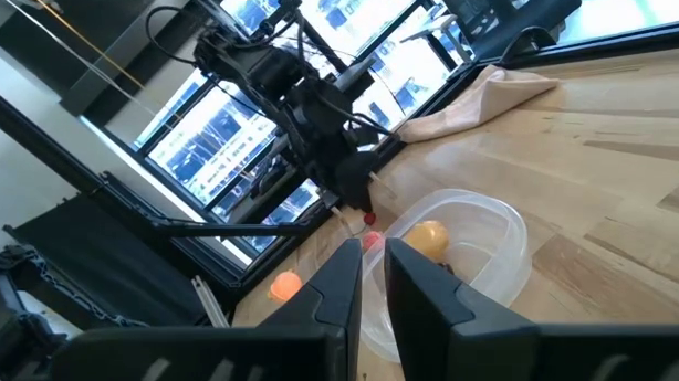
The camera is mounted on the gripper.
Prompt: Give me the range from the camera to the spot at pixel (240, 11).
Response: Approximately 3.06 meters

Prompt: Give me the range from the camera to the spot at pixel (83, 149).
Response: Approximately 2.84 meters

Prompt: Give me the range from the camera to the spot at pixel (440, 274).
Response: Approximately 0.08 meters

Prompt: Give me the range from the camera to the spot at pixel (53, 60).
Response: Approximately 2.83 meters

